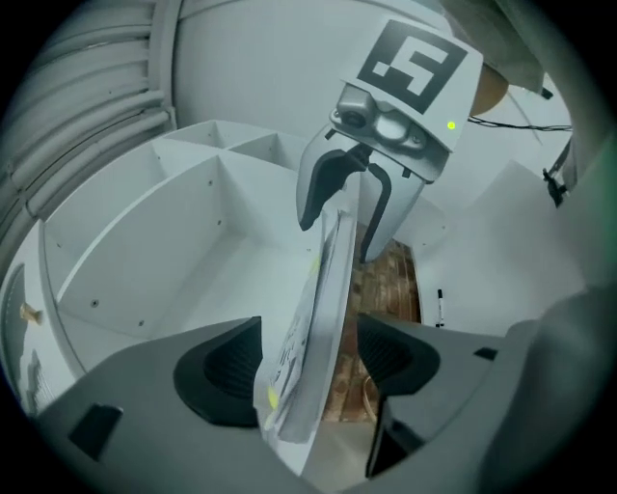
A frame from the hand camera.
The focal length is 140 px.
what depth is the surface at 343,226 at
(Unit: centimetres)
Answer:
It's roughly 19.3 cm from the lens.
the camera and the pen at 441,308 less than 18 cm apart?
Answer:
No
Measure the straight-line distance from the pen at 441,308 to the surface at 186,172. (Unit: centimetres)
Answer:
About 83.8 cm.
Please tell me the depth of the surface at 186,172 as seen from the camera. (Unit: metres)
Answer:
The depth is 0.207 m.
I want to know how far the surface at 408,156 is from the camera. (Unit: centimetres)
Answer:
Roughly 8.1 cm from the viewpoint.
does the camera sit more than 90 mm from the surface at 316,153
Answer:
Yes
